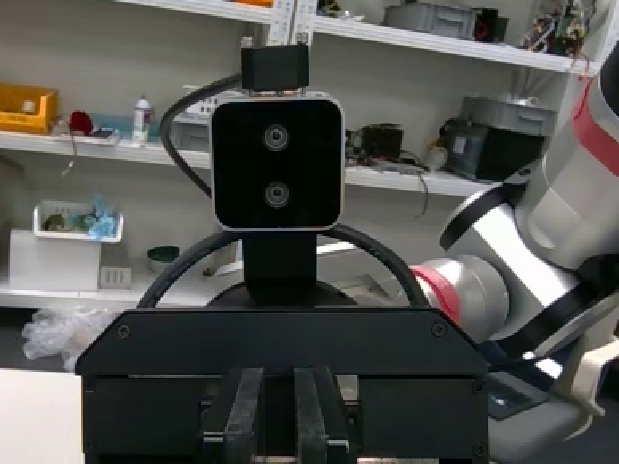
[request] Give an estimate of the overall length of the black connector @ (289, 67). (in cm) A rough figure will do. Spell it out.
[reply] two centimetres
[request] Compute the depth of the black connector @ (289, 67) in camera coordinates. (in cm) A rough figure will do. Spell it out.
[reply] twenty-one centimetres
